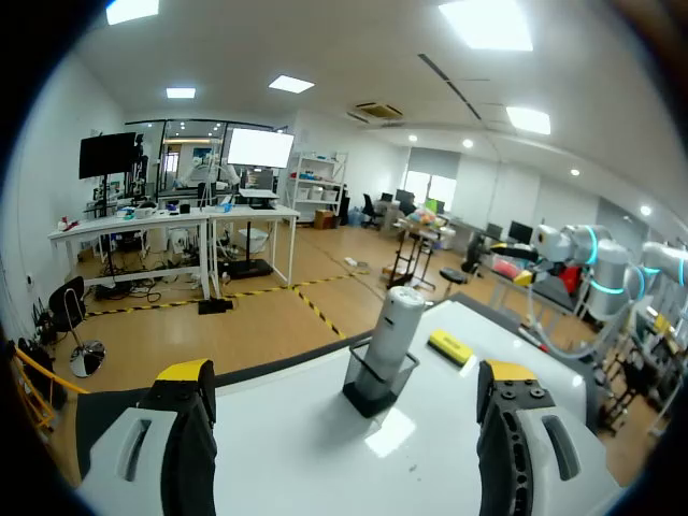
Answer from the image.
- What is the distance between the camera and the probe at (392, 334)?
a. 13.8 cm
b. 48.1 cm
c. 25.7 cm
- c. 25.7 cm
- What is the distance between the camera and pixel (372, 364)?
a. 16.4 cm
b. 48.7 cm
c. 28.3 cm
- c. 28.3 cm
- What is the distance between the camera and pixel (253, 234)?
a. 285.4 cm
b. 147.9 cm
c. 76.6 cm
d. 39.7 cm
- a. 285.4 cm
